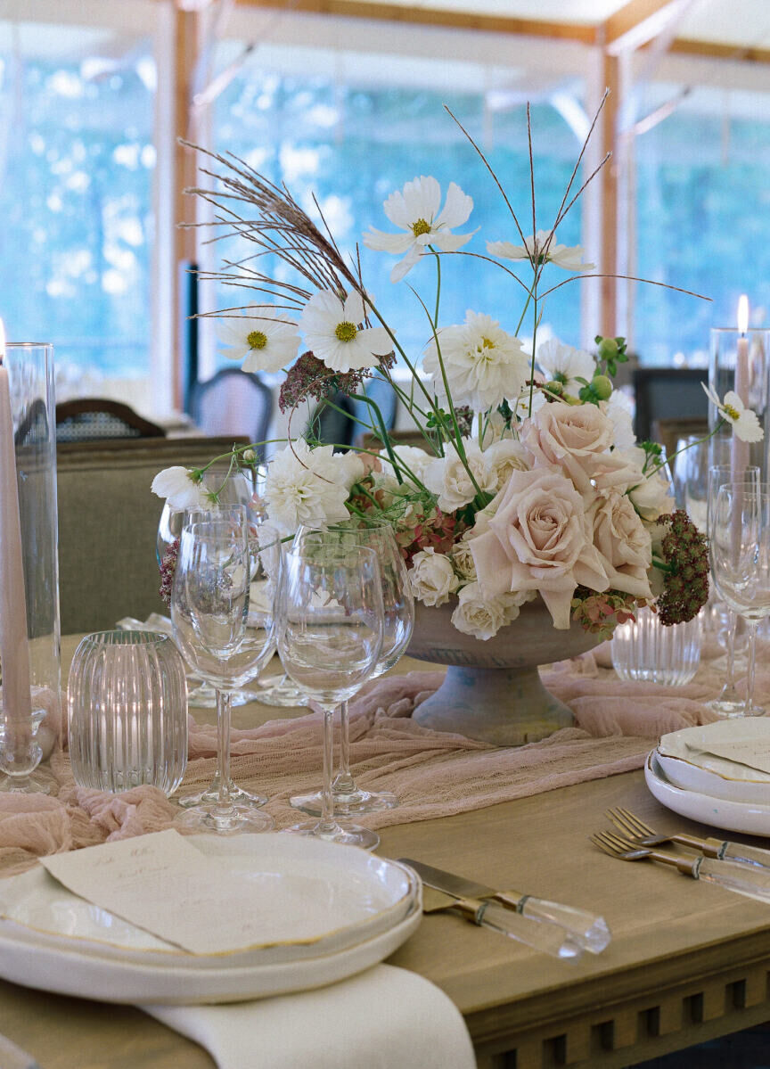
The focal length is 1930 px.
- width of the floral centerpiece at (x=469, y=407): 1.6 ft.
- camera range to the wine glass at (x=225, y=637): 4.2 ft.
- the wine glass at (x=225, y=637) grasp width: 0.2 ft.
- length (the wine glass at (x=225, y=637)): 0.7 ft.
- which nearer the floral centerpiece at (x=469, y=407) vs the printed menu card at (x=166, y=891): The printed menu card.
